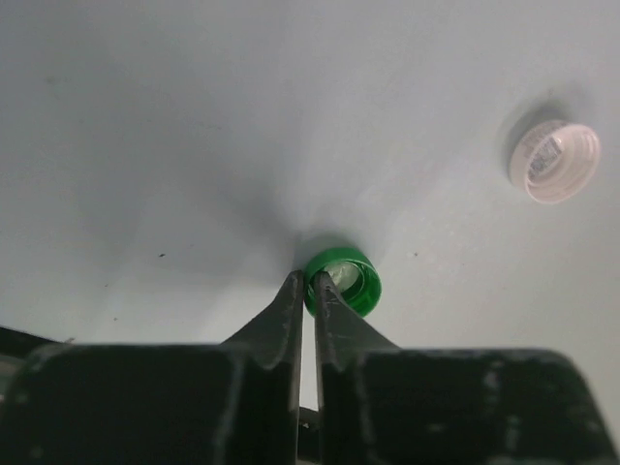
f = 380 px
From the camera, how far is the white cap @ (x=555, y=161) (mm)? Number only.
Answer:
148
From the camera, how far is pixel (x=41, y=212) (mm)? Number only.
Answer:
120
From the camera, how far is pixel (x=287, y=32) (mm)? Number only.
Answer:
109
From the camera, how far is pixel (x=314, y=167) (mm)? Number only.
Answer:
130
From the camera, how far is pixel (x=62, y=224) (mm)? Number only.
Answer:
123
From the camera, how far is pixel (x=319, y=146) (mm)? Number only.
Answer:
127
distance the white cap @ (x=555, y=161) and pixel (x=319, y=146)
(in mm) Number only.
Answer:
96
